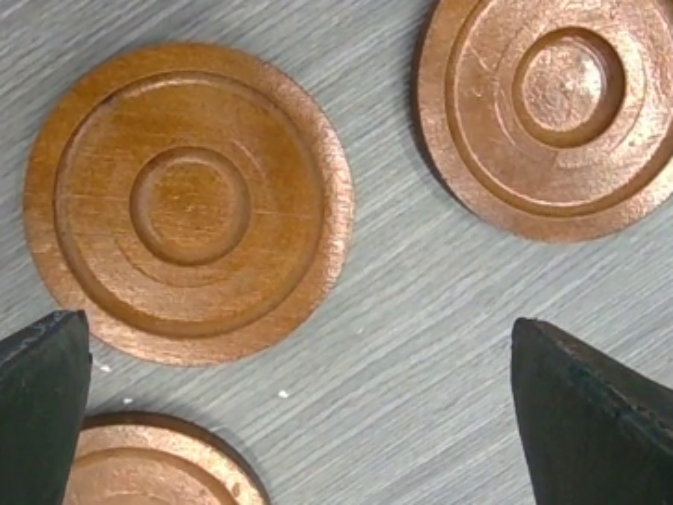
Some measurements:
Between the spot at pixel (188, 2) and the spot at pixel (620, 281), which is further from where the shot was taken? The spot at pixel (620, 281) is deeper.
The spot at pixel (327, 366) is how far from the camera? 29.5 centimetres, roughly.
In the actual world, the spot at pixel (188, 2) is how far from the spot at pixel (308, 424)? About 15.6 centimetres.
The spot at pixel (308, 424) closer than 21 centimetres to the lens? no
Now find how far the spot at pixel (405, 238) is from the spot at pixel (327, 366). Around 5.5 centimetres, point to point.
